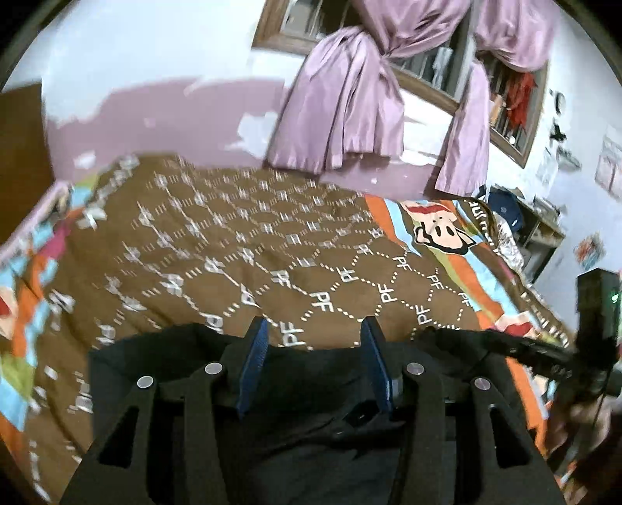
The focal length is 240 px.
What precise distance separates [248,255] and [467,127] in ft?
3.555

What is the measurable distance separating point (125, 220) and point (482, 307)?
87.3 centimetres

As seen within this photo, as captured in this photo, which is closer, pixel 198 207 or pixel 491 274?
pixel 198 207

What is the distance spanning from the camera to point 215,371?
0.072 meters

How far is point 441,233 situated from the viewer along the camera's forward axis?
2.533 feet

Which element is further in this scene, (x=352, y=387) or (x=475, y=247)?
(x=475, y=247)

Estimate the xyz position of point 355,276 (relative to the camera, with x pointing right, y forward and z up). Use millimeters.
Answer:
(66, 366, -23)

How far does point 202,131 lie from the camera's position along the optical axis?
2.141ft

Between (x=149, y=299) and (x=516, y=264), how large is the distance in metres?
1.271

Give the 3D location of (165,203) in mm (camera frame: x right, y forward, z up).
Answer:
(-298, 406, 118)

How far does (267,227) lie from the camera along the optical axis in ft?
1.673

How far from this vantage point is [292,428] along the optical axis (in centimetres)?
15.9

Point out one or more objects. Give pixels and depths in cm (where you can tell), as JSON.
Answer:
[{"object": "brown patterned bedspread", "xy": [233, 253], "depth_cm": 36.1}, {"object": "large black garment", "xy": [311, 392], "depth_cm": 18.2}, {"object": "cluttered shelf", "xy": [537, 229]}]

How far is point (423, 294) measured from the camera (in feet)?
1.174

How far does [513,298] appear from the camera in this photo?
1.872 feet

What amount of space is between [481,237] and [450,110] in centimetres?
58.5

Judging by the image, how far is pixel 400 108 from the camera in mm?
712

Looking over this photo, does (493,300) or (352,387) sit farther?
(493,300)
